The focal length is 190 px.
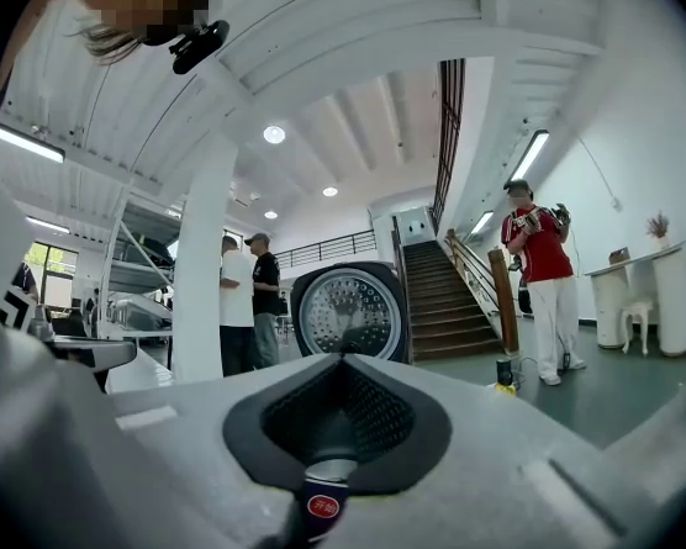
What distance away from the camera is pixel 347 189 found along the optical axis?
6.192m

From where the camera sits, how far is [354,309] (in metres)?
0.399

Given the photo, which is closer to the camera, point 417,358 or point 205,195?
point 205,195

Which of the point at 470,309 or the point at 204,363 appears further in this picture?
the point at 470,309

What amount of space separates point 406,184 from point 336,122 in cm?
294.3

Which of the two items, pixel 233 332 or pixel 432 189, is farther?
pixel 432 189

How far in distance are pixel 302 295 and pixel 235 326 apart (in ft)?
3.716

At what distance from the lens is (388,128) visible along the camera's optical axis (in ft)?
13.451

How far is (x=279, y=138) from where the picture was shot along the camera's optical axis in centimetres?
357.8

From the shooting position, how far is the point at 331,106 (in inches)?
133.93

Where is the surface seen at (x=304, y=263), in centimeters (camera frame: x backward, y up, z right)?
(-692.1, 41.3, -146.8)

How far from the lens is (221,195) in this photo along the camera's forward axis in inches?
47.89

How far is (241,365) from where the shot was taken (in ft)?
4.237

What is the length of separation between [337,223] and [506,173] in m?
5.148

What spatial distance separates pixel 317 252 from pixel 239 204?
3266mm

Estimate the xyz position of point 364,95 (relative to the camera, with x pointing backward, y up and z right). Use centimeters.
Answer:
(-319.6, 409.1, 50.3)

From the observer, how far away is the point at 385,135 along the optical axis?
4288mm

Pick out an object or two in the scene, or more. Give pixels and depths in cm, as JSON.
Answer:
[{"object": "lid", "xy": [348, 312], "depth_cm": 40.4}]
